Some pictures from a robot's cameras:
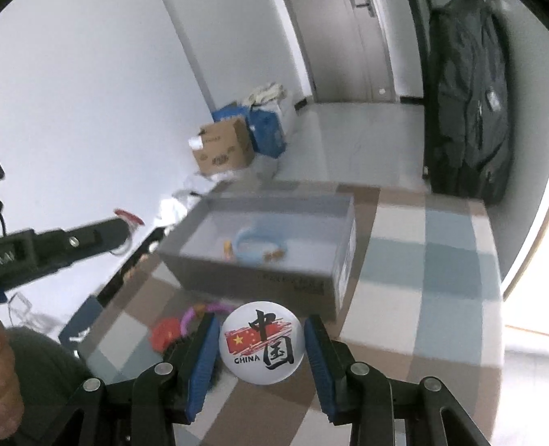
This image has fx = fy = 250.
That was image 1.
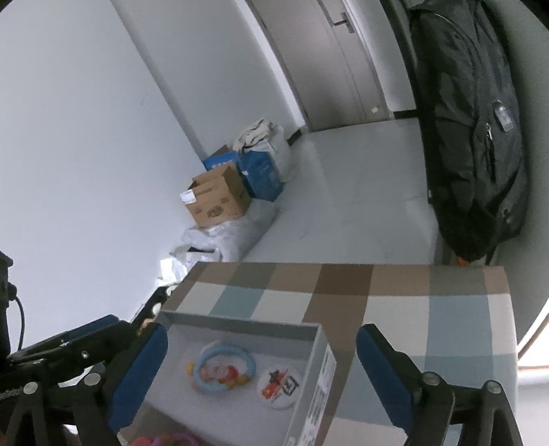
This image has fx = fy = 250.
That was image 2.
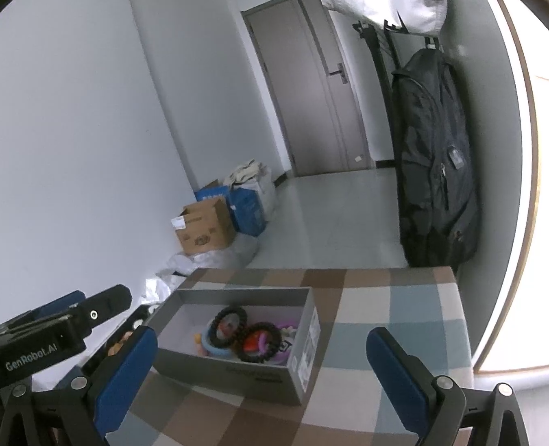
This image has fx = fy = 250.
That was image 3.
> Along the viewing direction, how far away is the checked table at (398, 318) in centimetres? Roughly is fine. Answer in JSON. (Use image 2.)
{"answer_cm": 20}
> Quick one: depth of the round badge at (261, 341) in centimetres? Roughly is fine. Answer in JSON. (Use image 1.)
{"answer_cm": 11}
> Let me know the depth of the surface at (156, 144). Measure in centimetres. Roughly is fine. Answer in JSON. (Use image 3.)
{"answer_cm": 122}
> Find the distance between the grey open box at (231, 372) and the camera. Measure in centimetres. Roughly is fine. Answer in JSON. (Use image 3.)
{"answer_cm": 18}
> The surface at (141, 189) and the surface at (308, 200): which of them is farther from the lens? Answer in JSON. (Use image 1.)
{"answer": "surface at (141, 189)"}
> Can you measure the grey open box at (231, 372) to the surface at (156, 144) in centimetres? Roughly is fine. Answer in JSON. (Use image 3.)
{"answer_cm": 133}
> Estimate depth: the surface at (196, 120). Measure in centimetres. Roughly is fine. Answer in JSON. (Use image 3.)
{"answer_cm": 154}
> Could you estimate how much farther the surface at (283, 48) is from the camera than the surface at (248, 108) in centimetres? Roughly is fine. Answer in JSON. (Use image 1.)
{"answer_cm": 70}
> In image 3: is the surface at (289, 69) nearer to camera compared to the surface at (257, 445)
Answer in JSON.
{"answer": false}
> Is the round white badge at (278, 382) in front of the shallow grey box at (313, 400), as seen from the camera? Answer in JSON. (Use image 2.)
{"answer": false}
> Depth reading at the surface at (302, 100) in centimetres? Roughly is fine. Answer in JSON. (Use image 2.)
{"answer_cm": 229}
